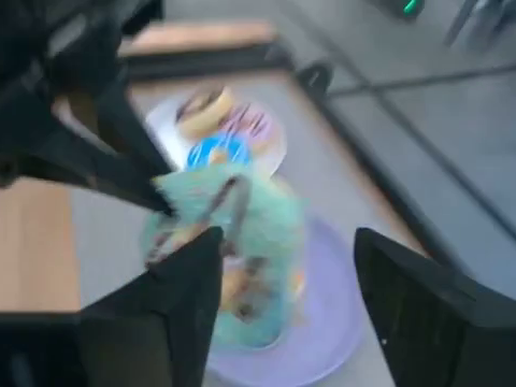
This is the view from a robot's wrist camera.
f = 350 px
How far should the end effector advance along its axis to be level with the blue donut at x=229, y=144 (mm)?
331

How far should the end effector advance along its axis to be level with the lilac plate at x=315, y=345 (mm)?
160

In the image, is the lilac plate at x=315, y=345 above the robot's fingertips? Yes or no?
No.

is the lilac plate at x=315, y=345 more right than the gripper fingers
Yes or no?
Yes.

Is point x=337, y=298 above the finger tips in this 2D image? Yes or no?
No.

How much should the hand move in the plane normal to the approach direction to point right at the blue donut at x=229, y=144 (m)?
0.04 to the left and 0.04 down

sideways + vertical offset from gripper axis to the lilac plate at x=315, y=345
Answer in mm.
49 to the right and 192 down

